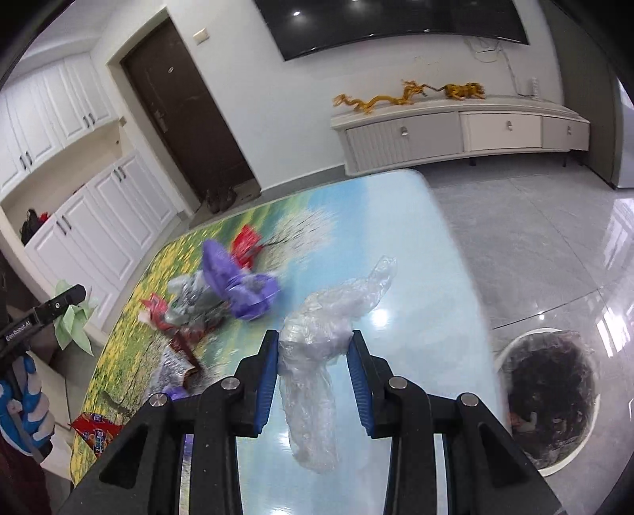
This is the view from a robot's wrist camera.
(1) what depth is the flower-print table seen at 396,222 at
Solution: 26.5 cm
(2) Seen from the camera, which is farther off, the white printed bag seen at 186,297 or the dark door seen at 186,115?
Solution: The dark door
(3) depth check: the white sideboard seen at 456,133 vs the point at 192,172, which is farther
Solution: The point at 192,172
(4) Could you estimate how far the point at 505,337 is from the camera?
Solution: 50.4 cm
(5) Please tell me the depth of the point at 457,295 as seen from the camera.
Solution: 17.8 cm
